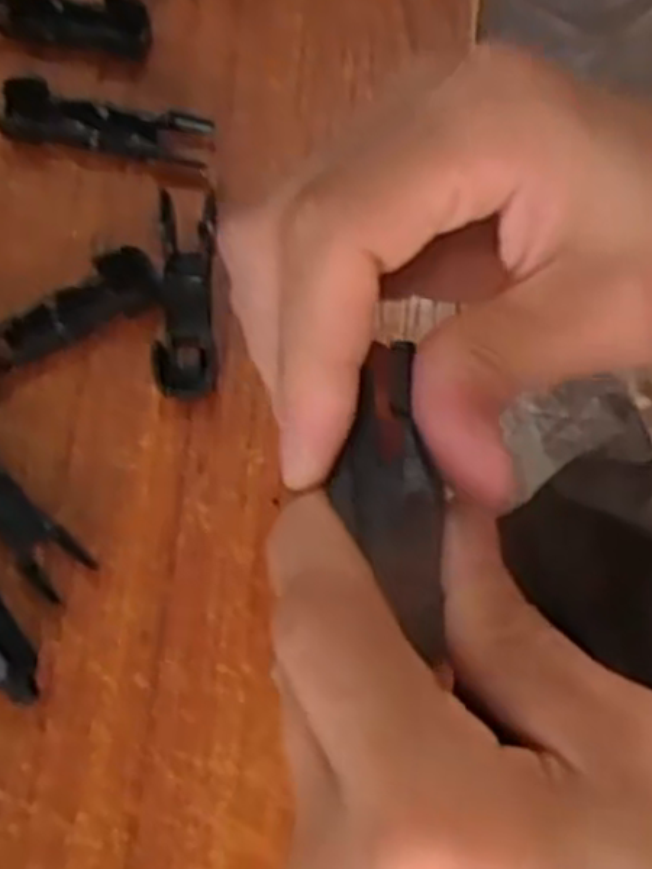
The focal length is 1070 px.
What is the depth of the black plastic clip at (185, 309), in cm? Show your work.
Edge pixels: (169, 195), (168, 396)
True span ≈ 5.1 cm
Span in pixels = sqrt((169 - 168)^2 + (396 - 195)^2) = 201 px
Distance from the camera = focal length * true span / span in pixels = 1070 * 5.1 / 201 = 27.1 cm
